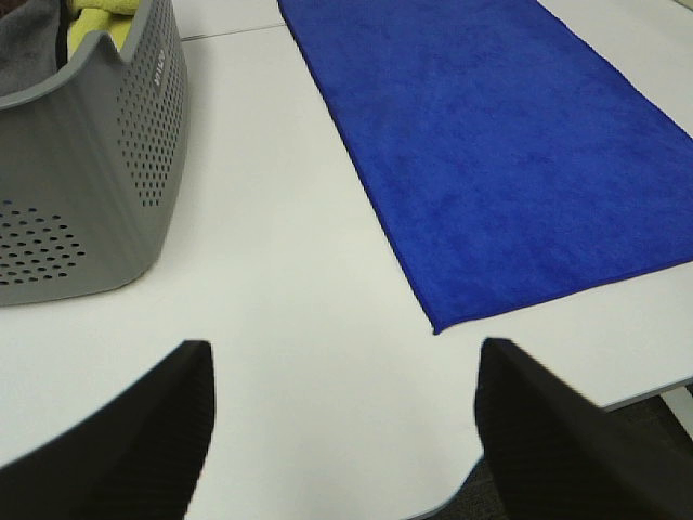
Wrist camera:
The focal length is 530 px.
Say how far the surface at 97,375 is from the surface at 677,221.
I'd say 0.499 metres.
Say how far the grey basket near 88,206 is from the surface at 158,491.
I'd say 0.320 metres.
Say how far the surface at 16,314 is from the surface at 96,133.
I'd say 0.187 metres.
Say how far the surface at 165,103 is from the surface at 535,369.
I'd say 0.453 metres.
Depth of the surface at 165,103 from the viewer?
Depth: 0.483 metres.
